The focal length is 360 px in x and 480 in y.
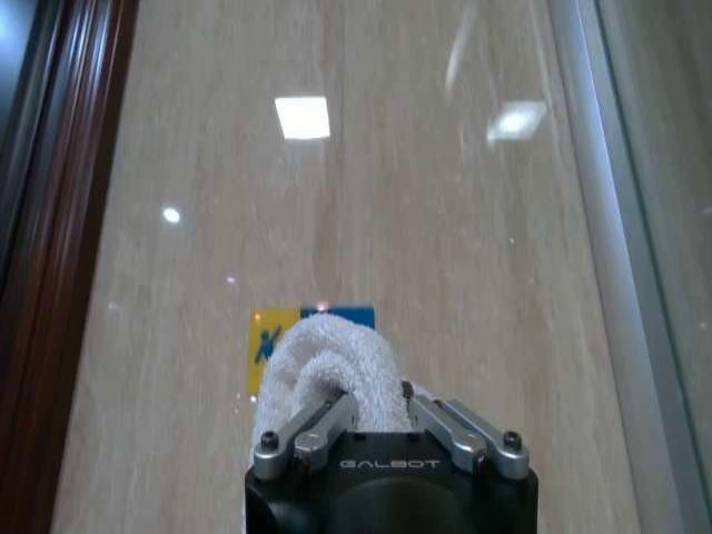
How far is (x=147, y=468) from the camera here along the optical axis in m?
0.309

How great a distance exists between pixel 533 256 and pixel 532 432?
12.6 centimetres

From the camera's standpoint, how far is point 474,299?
34.8 centimetres

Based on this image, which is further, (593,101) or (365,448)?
(593,101)

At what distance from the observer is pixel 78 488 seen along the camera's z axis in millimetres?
305

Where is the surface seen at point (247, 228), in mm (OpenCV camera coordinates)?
(-114, -33, 365)

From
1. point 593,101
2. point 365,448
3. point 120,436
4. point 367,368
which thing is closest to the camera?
point 365,448

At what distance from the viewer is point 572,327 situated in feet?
1.117

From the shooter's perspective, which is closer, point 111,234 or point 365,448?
point 365,448

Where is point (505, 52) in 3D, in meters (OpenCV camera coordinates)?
(0.168, -0.190, 0.418)

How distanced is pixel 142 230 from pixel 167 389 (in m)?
0.124

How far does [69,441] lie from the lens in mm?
314

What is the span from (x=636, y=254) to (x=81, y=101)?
556 millimetres

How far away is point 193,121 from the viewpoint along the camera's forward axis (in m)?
0.388

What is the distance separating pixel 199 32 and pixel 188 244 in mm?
191

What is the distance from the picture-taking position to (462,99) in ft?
1.323

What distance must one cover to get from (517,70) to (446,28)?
0.090m

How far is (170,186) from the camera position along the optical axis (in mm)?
372

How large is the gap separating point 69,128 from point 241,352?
0.794 feet

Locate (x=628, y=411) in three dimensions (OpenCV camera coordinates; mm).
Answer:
(237, 93, 319)

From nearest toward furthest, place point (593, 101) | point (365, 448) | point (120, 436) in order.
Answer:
point (365, 448) → point (120, 436) → point (593, 101)

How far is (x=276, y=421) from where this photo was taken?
0.594ft

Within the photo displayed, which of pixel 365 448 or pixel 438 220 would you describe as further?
pixel 438 220
